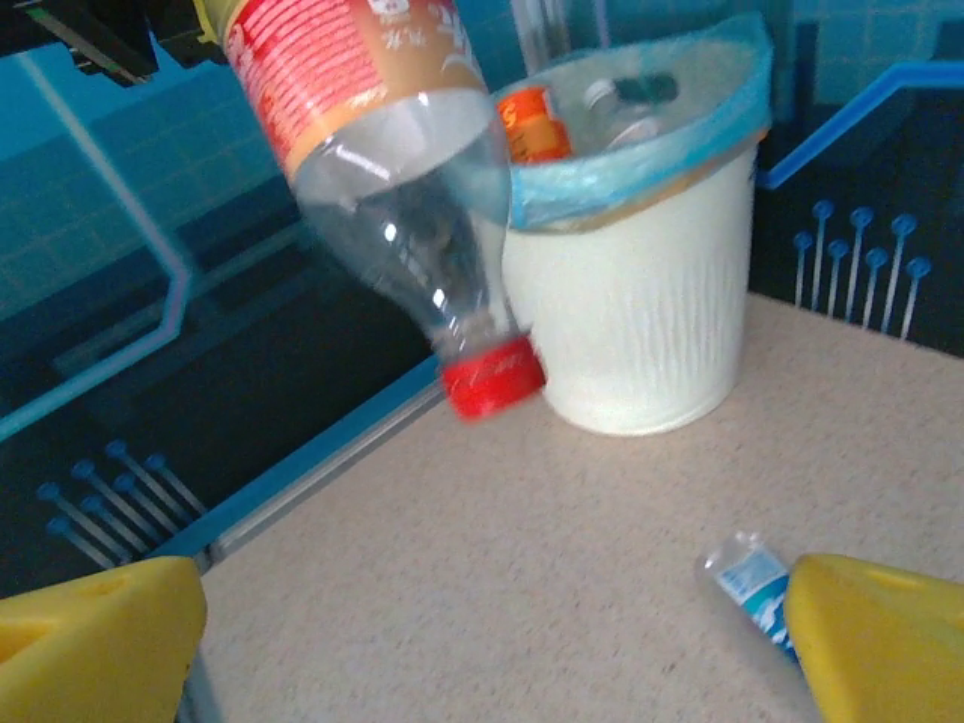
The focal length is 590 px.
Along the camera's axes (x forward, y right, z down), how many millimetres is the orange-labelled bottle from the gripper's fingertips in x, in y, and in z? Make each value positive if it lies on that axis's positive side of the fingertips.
[371, 37, -227]
